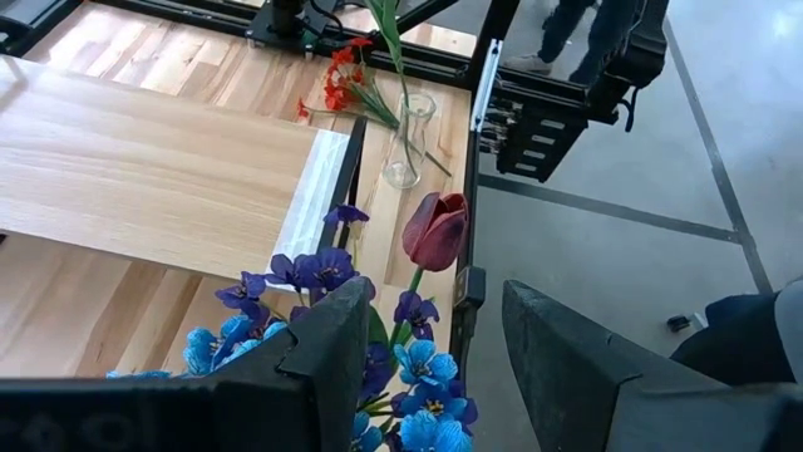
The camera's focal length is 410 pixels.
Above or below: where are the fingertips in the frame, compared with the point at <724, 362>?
above

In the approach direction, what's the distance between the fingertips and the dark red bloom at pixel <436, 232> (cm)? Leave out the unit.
11.3

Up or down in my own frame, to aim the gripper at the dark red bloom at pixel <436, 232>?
down

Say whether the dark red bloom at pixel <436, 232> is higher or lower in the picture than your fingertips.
higher

